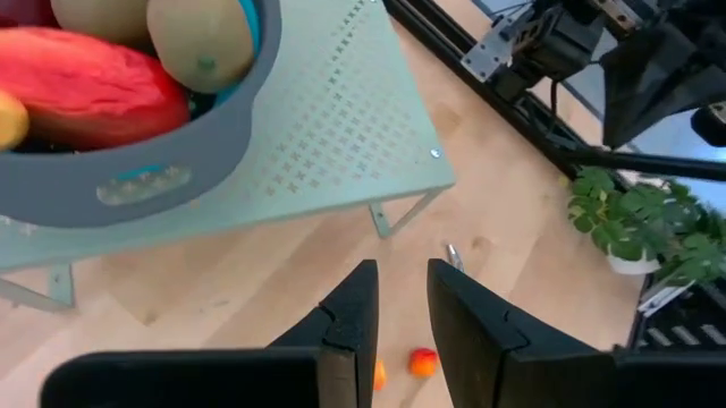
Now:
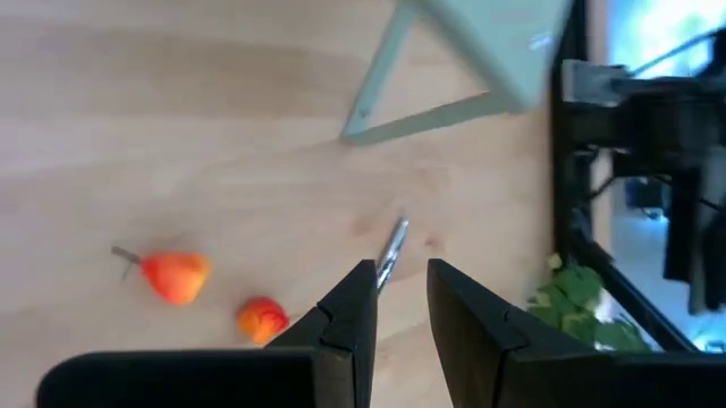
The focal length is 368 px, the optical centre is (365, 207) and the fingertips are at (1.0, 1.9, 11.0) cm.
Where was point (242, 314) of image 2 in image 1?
[412, 368]
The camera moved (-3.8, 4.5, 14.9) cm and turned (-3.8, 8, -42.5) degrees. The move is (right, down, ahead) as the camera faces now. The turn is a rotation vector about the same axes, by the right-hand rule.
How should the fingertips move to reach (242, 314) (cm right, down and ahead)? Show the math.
Match in image 1: (412, 368)
Lens distortion: small, but the point shifts too little to triangulate reliably
Depth ~ 23.4 cm
Right of the camera = (x - centre x) * depth / focal length = (242 - 365) * 23.4 / 368 = -7.8 cm
Down from the camera = (y - centre y) * depth / focal length = (314 - 207) * 23.4 / 368 = 6.8 cm
Offset = (right, down, depth) - fingertips = (-7.8, 6.8, 23.4) - (1.0, 1.9, 11.0) = (-8.8, 4.9, 12.4) cm
If I closed now, would that point be between the fingertips? no
